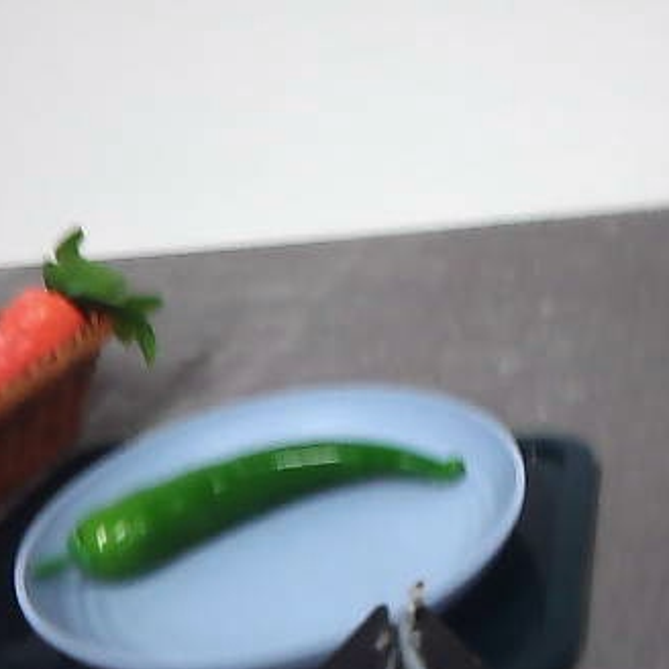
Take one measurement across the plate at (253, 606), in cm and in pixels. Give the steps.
Physical size ≈ 19.1 cm
Edge pixels: (26, 618), (518, 455)
Apparent size = √((518 − 26)² + (618 − 455)²) = 518 px
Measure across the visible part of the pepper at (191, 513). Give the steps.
Physical size ≈ 14.5 cm
Edge pixels: (67, 551), (407, 448)
Apparent size = √((407 − 67)² + (551 − 448)²) = 355 px
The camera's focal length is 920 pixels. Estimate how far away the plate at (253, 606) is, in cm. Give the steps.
Depth = focal length × physical size ÷ apparent size = 920 × 19.1 ÷ 518 = 33.9 cm
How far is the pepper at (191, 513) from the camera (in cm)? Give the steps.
Depth = focal length × physical size ÷ apparent size = 920 × 14.5 ÷ 355 = 37.6 cm
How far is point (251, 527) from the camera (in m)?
0.396
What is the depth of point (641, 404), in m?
0.444
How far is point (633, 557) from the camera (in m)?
0.347
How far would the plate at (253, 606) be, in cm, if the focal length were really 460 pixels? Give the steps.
Depth = focal length × physical size ÷ apparent size = 460 × 19.1 ÷ 518 = 17.0 cm
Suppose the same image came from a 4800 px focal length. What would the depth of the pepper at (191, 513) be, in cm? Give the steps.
Depth = focal length × physical size ÷ apparent size = 4800 × 14.5 ÷ 355 = 196.1 cm
